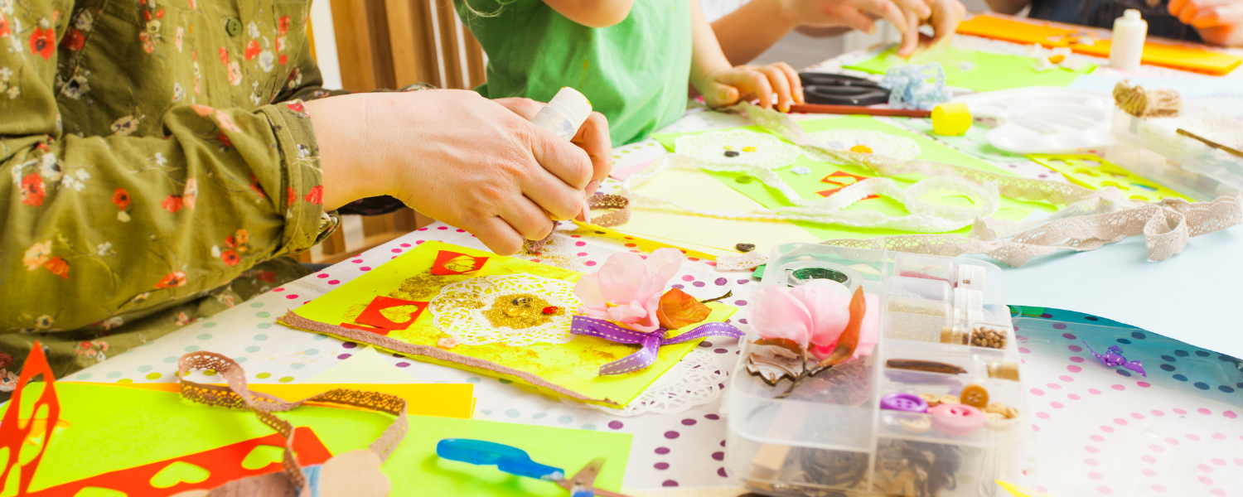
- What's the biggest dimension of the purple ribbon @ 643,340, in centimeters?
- 9.5 cm
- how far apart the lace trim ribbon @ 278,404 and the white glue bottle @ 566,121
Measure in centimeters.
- 24.9 cm
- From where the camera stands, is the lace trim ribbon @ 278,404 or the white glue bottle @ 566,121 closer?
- the lace trim ribbon
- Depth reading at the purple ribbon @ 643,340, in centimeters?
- 51.5 cm
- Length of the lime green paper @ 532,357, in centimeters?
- 20.9 cm
